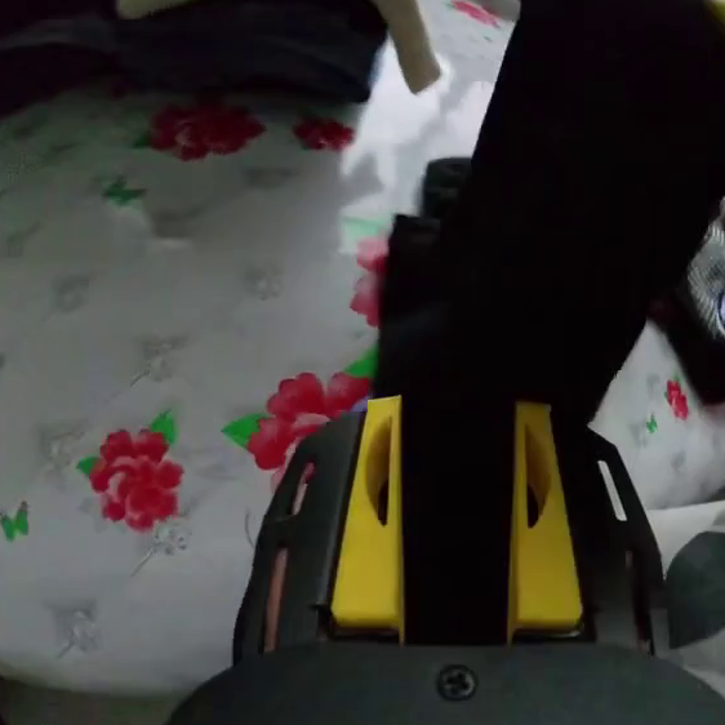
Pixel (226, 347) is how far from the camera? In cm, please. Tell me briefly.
Seen from the camera, pixel (226, 347) lies at a depth of 35.0 cm.
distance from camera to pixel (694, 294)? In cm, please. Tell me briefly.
Seen from the camera, pixel (694, 294) lies at a depth of 53.8 cm.
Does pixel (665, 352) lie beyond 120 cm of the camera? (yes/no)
no
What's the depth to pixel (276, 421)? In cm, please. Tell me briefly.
Pixel (276, 421) has a depth from the camera of 33.6 cm.
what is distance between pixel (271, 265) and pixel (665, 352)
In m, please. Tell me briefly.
Taking depth into account, pixel (271, 265) and pixel (665, 352) are 0.724 m apart.
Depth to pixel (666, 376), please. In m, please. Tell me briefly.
Seen from the camera, pixel (666, 376) lies at a depth of 0.534 m.
